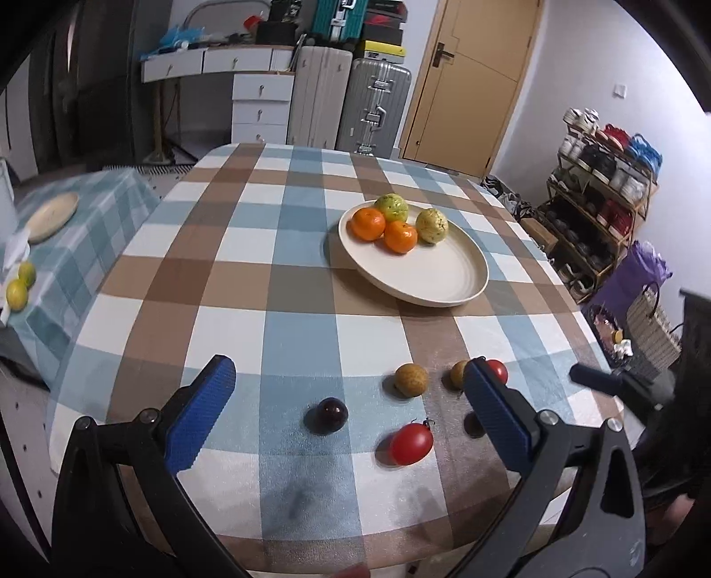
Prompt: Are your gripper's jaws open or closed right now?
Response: My gripper is open, with its two blue-padded jaws spread apart.

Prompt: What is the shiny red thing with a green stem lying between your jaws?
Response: It looks like a small tomato.

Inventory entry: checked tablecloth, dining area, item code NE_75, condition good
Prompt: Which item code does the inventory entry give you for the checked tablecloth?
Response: The item code is NE_75.

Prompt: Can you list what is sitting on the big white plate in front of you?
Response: two orange fruits, two greenish round fruits

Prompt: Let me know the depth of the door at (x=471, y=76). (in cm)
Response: 187.6

